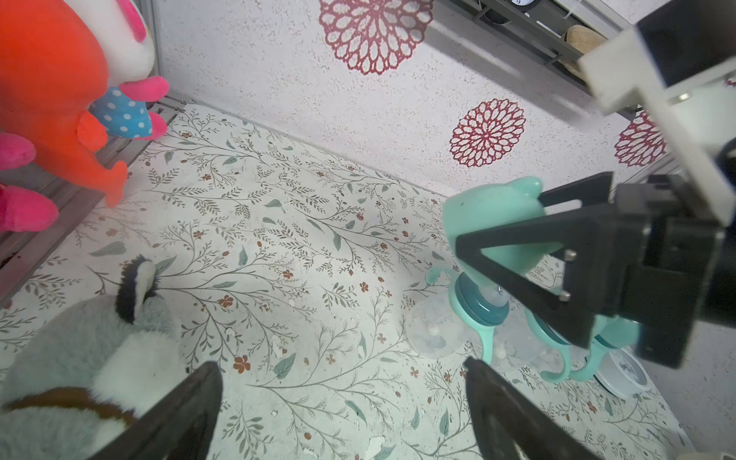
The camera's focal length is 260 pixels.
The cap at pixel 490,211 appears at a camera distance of 17 cm.
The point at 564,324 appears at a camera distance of 13 cm.
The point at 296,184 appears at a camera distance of 50 cm.
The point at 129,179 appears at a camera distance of 37 cm.
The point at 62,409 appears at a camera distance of 16 cm.
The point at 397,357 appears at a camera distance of 37 cm.
